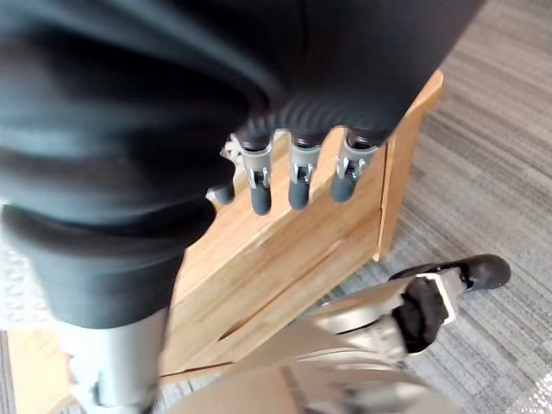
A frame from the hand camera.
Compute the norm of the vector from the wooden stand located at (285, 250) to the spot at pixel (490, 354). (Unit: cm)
about 47.4 cm

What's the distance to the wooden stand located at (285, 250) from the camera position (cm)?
about 30.9 cm

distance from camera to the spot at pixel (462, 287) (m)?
about 0.441 m

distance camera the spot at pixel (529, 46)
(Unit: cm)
about 63.5 cm

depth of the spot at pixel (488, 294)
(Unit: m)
about 0.509 m

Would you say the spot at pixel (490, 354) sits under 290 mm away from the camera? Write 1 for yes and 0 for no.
0

